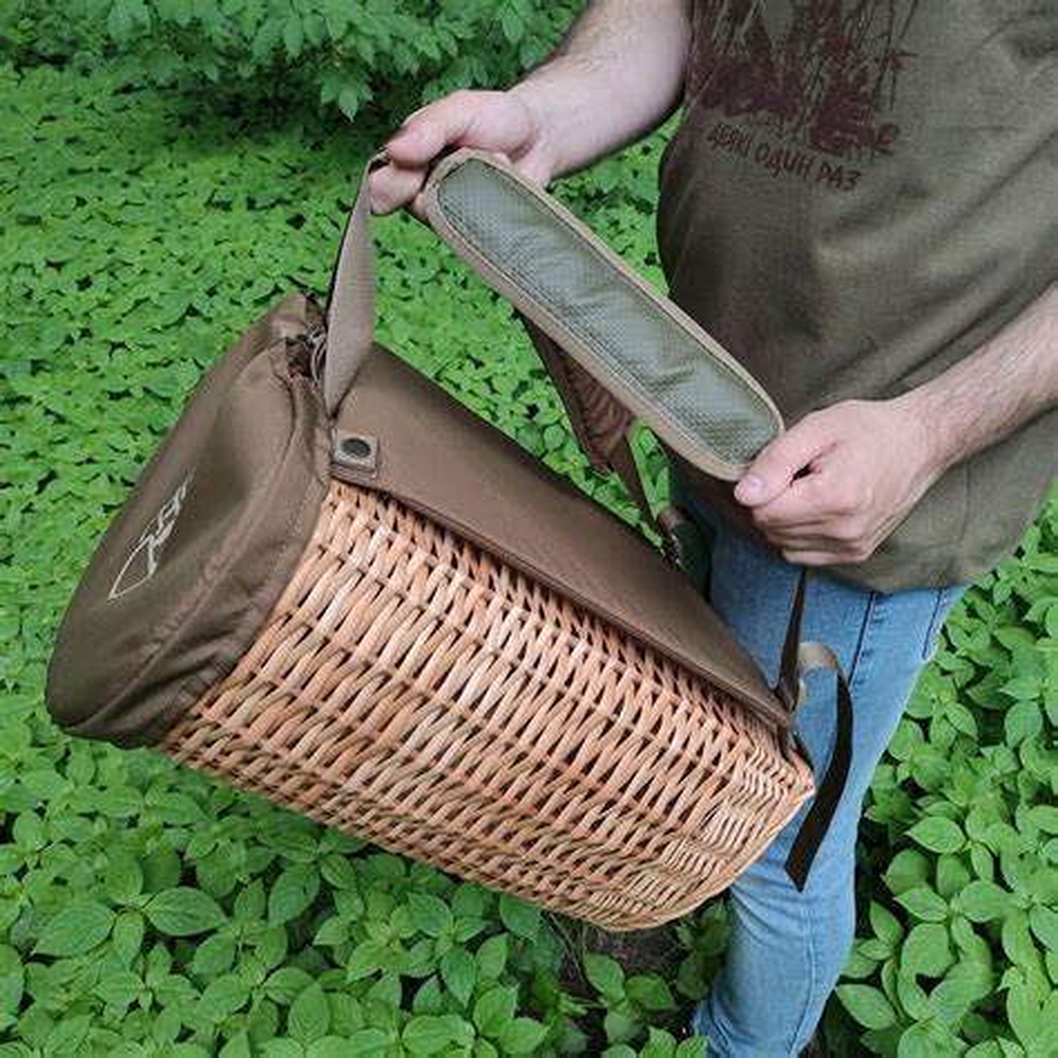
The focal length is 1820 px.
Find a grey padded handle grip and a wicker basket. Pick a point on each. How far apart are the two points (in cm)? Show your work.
Grey padded handle grip: pixel (565, 311), depth ≈ 98.6 cm
Wicker basket: pixel (443, 603), depth ≈ 96.0 cm
Offset in the image plane ≈ 17.0 cm
Depth offset = 98.6 − 96.0 = 2.6 cm
Straight-line distance = √(offset in the image plane² + depth offset²) = √(17.0² + 2.6²) = 17.2 cm
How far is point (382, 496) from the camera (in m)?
0.959
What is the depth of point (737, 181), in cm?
116.5
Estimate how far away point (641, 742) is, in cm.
105.3
